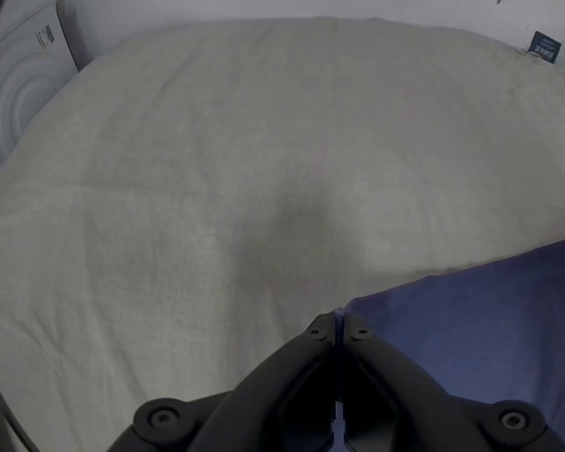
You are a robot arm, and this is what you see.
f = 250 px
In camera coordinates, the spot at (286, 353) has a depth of 8.2 cm.
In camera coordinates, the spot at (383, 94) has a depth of 30.0 cm.
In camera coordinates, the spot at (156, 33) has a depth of 62.5 cm.
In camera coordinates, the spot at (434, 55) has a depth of 38.2 cm.
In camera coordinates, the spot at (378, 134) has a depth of 25.8 cm.
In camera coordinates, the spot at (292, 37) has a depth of 45.3 cm.
